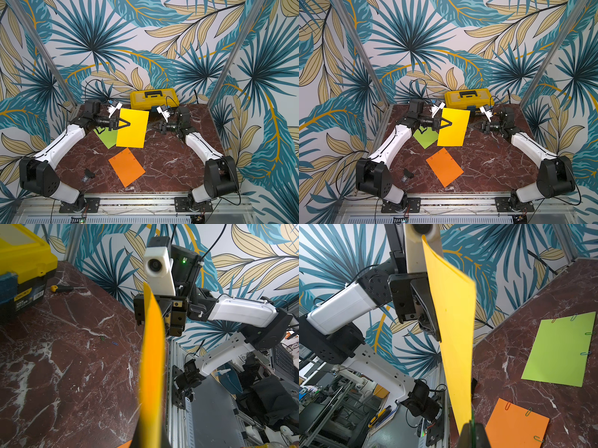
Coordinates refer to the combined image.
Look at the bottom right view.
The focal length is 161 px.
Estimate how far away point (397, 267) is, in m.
0.269
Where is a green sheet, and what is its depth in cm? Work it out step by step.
Pixel: (560, 350)
Edges: (535, 339), (589, 352)
Span in the image = √((589 − 535)² + (352 − 339)²) = 56 px
Real span ≈ 15.1 cm
Distance = focal length × real span ÷ span in the image = 161 × 15.1 ÷ 56 = 43.4 cm
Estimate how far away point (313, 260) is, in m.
0.600
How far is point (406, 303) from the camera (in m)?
0.216
